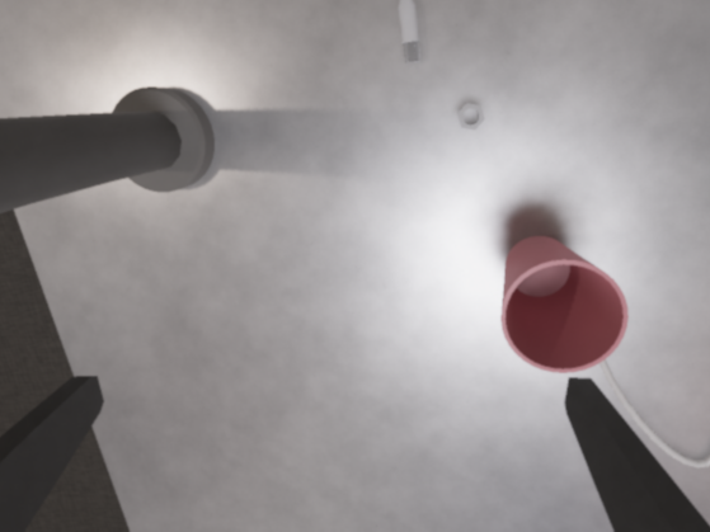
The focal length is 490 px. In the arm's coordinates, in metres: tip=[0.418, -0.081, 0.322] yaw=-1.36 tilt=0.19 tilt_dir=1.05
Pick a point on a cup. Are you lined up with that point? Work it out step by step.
Cup: at (559, 307)
Spot straight below the gripper: (428, 170)
Error right in the image ~ 0.110 m
Error up in the image ~ -0.104 m
Image right, in the arm's axes = (cos(yaw), sin(yaw)) = (cos(-1.36), sin(-1.36)) = (0.209, -0.978)
Image up, in the arm's axes = (-sin(yaw), cos(yaw)) = (0.978, 0.209)
Move = error right * image right + error up * image up = 0.110 * (0.209, -0.978) + (-0.104) * (0.978, 0.209) = (-0.079, -0.129) m
New position = tip + move = (0.418, -0.081) + (-0.079, -0.129) = (0.339, -0.210) m
Length of the move = sqrt((-0.079)**2 + (-0.129)**2) = 0.151 m
Lined up (within 0.02 m)? 0.151 >= 0.02, so no
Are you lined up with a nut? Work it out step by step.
Nut: at (479, 119)
Spot straight below the gripper: (428, 170)
Error right in the image ~ 0.040 m
Error up in the image ~ 0.042 m
Image right, in the arm's axes = (cos(yaw), sin(yaw)) = (cos(-1.36), sin(-1.36)) = (0.209, -0.978)
Image up, in the arm's axes = (-sin(yaw), cos(yaw)) = (0.978, 0.209)
Move = error right * image right + error up * image up = 0.040 * (0.209, -0.978) + 0.042 * (0.978, 0.209) = (0.049, -0.030) m
New position = tip + move = (0.418, -0.081) + (0.049, -0.030) = (0.467, -0.111) m
Length of the move = sqrt(0.049**2 + (-0.030)**2) = 0.057 m
Lined up (within 0.02 m)? 0.057 >= 0.02, so no
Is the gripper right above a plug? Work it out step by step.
Plug: at (409, 29)
Spot straight below the gripper: (428, 170)
Error right in the image ~ -0.016 m
Error up in the image ~ 0.109 m
Image right, in the arm's axes = (cos(yaw), sin(yaw)) = (cos(-1.36), sin(-1.36)) = (0.209, -0.978)
Image up, in the arm's axes = (-sin(yaw), cos(yaw)) = (0.978, 0.209)
Move = error right * image right + error up * image up = -0.016 * (0.209, -0.978) + 0.109 * (0.978, 0.209) = (0.103, 0.038) m
New position = tip + move = (0.418, -0.081) + (0.103, 0.038) = (0.521, -0.043) m
Length of the move = sqrt(0.103**2 + 0.038**2) = 0.110 m
Lined up (within 0.02 m)? 0.110 >= 0.02, so no
